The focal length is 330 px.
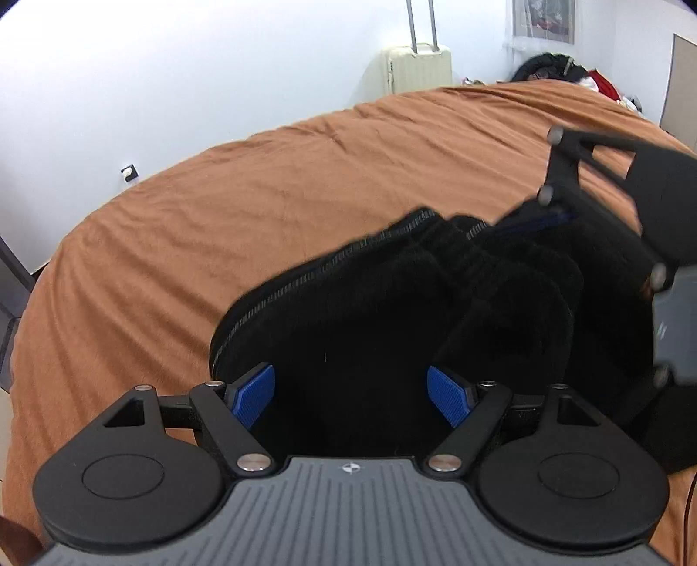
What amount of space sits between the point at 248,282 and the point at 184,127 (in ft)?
5.302

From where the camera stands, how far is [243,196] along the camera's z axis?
0.481m

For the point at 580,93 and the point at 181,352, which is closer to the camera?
the point at 181,352

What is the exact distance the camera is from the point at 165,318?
0.332 meters

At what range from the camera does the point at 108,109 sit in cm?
116.3

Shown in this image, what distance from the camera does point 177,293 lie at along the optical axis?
357 mm

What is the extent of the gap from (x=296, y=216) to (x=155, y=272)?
21.2 cm

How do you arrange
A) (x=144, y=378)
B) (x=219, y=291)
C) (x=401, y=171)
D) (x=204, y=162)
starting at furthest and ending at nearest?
(x=204, y=162) > (x=401, y=171) > (x=219, y=291) > (x=144, y=378)

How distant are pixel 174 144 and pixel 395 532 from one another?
1954 millimetres

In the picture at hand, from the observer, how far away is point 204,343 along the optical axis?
30.3 cm

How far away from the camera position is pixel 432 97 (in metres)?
0.680

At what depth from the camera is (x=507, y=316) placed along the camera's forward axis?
0.519 feet

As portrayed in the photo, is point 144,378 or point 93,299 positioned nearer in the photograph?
point 144,378

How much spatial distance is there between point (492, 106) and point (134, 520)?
0.836 meters

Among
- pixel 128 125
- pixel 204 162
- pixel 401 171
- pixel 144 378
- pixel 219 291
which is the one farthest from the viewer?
pixel 128 125

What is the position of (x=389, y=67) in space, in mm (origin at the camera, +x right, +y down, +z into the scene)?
(216, -1227, 1488)

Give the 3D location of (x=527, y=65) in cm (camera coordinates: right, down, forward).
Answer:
(127.2, -159.7, 165.6)

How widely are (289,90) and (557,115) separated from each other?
1.444 m

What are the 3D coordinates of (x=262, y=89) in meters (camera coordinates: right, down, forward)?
(-0.474, -1.078, 1.478)

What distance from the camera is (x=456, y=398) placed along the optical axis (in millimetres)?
110

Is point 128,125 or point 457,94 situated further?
point 128,125

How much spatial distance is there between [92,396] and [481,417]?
38.3 cm

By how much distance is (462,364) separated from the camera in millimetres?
150
